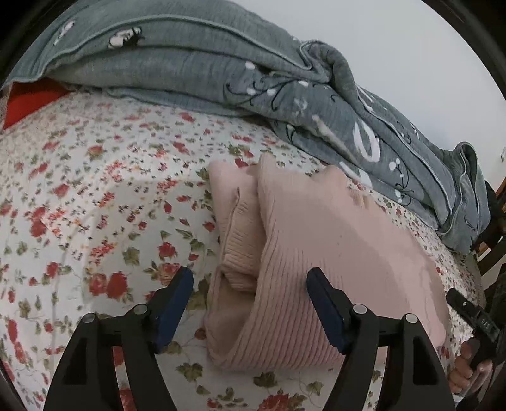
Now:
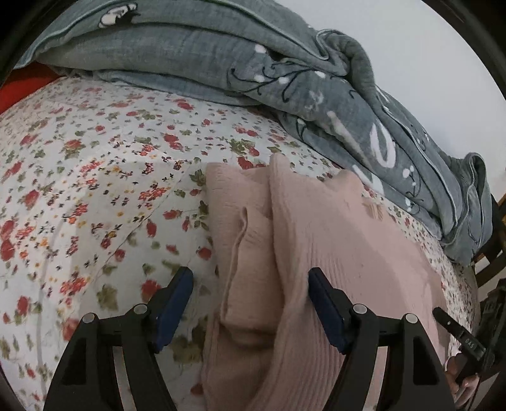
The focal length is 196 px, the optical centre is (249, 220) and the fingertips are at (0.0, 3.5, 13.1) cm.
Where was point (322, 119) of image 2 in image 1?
[308, 123]
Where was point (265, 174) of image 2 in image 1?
[255, 169]
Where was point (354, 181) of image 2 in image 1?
[339, 175]
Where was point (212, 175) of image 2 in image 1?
[213, 170]
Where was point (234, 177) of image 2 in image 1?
[231, 171]
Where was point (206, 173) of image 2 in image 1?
[209, 169]
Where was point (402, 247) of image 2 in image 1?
[394, 236]
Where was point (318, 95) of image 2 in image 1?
[302, 102]
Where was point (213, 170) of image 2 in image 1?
[214, 166]
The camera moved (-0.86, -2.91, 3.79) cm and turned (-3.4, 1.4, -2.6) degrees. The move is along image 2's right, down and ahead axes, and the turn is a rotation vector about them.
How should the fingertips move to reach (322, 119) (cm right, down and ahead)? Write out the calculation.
In image 1: (308, 123)
Lens distortion: too large to triangulate
Depth by eye ≈ 26.6 cm
Right of the camera ≈ 11.5 cm
Down from the camera ≈ -16.2 cm
Offset = (right, down, depth) - fingertips = (11.5, -16.2, 26.6) - (0.0, 3.5, 13.1) = (11.5, -19.7, 13.5) cm
If I closed now, would that point be between the fingertips? no
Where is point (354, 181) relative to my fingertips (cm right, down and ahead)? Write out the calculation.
In image 1: (339, 175)
Lens distortion: too large to triangulate
Depth by eye ≈ 24.1 cm
Right of the camera ≈ 14.5 cm
Down from the camera ≈ -5.4 cm
Offset = (right, down, depth) - fingertips = (14.5, -5.4, 24.1) - (0.0, 3.5, 13.1) = (14.5, -8.9, 11.0) cm
If I closed now, would that point be between the fingertips? no
